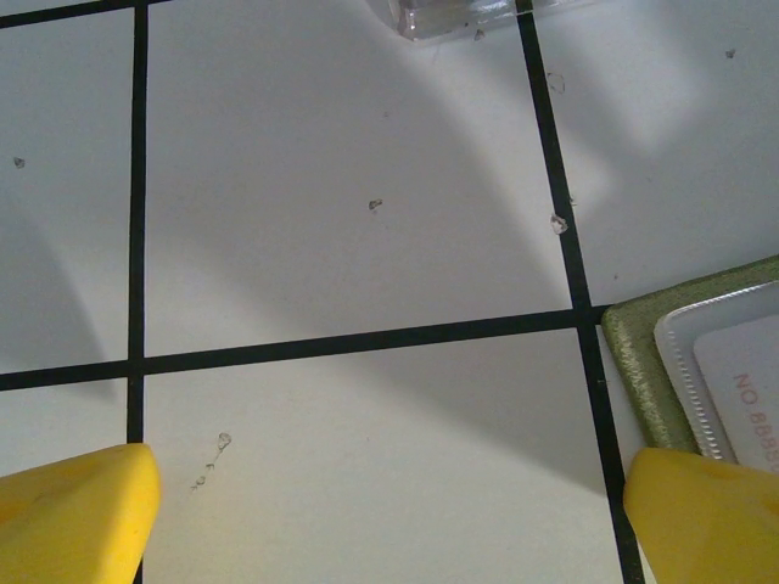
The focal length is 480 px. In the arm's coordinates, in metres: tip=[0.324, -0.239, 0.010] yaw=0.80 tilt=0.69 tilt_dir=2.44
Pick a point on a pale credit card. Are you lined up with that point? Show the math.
Pale credit card: at (737, 358)
Where the gripper would land, going straight down: (395, 466)
Error right in the picture ≈ 0.069 m
Error up in the picture ≈ 0.021 m
Picture right, in the arm's axes = (cos(yaw), sin(yaw)) = (cos(0.80), sin(0.80)) = (0.697, 0.717)
Picture up, in the arm's axes = (-sin(yaw), cos(yaw)) = (-0.717, 0.697)
Move = error right × picture right + error up × picture up = 0.069 × (0.697, 0.717) + 0.021 × (-0.717, 0.697) = (0.033, 0.064) m
Target = tip + move = (0.324, -0.239) + (0.033, 0.064) = (0.357, -0.175) m
Length of the move = √(0.033² + 0.064²) = 0.072 m
Lined up (within 0.02 m)? 0.072 ≥ 0.02, so no
